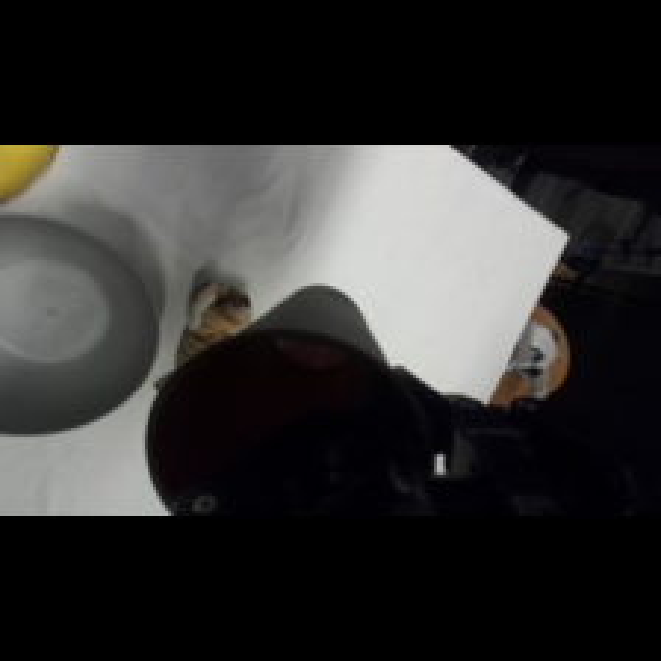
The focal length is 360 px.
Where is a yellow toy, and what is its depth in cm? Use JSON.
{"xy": [19, 163], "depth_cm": 26.3}
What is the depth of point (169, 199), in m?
0.333
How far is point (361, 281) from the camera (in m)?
0.456
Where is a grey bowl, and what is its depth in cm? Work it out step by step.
Position in the image: (78, 329)
Edge pixels: (79, 234), (79, 426)
Apparent size = 426 - 234 = 192 px
Physical size ≈ 16.1 cm
Depth = focal length × physical size / apparent size = 360 × 16.1 / 192 = 30.2 cm
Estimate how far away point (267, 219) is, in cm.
37.9
